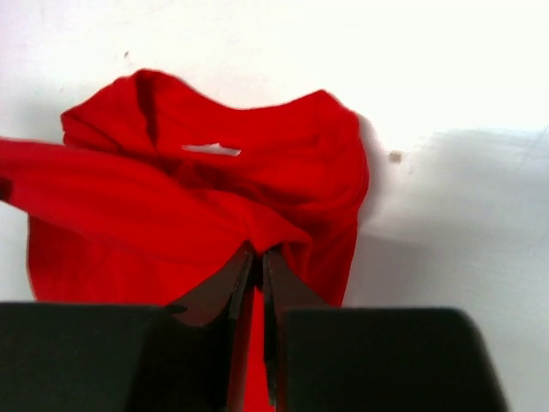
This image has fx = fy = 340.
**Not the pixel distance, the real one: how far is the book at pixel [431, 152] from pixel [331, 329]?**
I don't see the book anywhere in the frame.

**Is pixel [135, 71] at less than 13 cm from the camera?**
No

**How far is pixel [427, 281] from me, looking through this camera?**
Pixel [427, 281] is at a depth of 17.8 cm.

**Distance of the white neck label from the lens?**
The distance between the lens and the white neck label is 22.0 cm.

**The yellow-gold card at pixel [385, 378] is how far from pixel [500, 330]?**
I can't tell, because I don't see any yellow-gold card.

